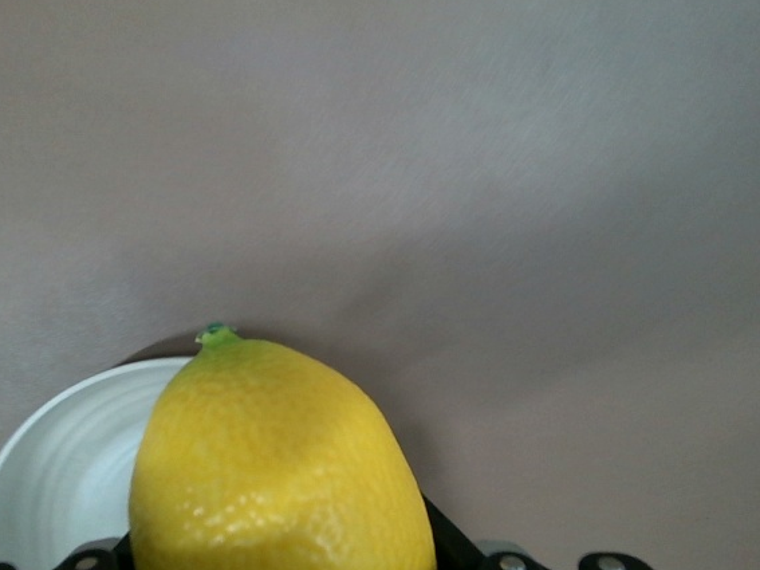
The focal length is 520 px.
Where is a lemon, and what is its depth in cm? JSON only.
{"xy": [279, 513], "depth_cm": 9.3}
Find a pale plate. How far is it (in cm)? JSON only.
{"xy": [55, 488], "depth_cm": 22.8}
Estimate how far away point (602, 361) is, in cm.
22.1
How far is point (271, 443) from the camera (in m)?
0.101
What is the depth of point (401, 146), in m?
0.211
